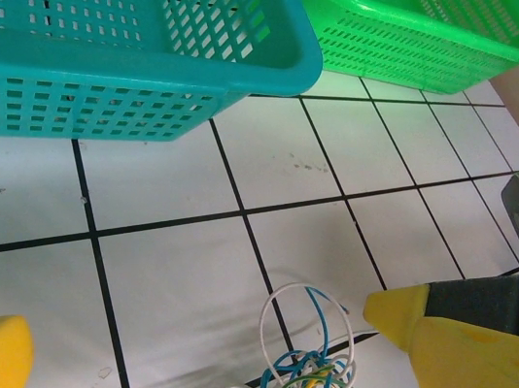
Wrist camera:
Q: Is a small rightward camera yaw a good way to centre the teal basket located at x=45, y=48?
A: No.
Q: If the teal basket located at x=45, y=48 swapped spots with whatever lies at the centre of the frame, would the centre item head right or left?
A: Left.
